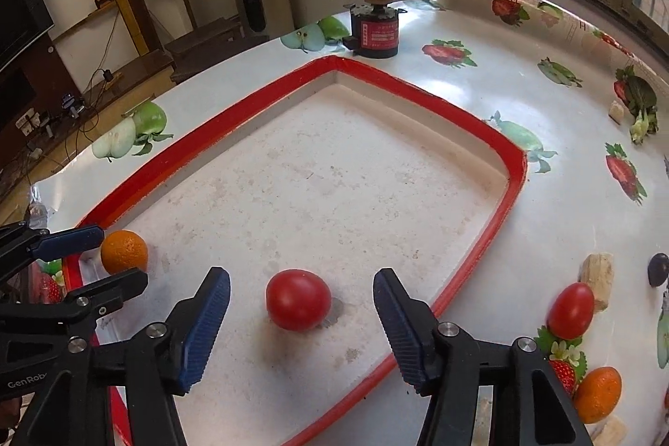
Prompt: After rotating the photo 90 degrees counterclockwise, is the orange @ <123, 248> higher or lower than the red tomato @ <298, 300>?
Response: lower

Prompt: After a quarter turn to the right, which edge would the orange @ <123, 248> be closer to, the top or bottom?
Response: top

